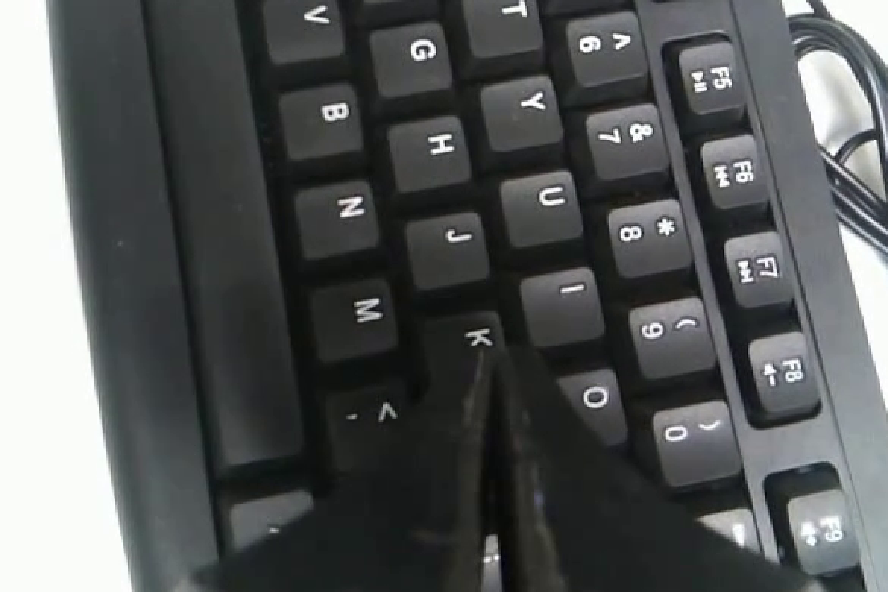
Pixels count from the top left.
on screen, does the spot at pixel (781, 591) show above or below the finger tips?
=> In the image, the spot at pixel (781, 591) is below the finger tips.
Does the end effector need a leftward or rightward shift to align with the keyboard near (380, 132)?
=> From the hand's current position, the keyboard is to the left.
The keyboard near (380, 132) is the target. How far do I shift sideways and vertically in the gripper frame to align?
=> The sideways and vertical offset from the gripper's axis to the keyboard near (380, 132) is 2.1 centimeters to the left and 4.1 centimeters up.
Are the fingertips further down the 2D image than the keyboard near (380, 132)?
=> Yes.
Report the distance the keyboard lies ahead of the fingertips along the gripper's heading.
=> The fingertips would draw even with the keyboard after a forward move of 4.1 centimeters.
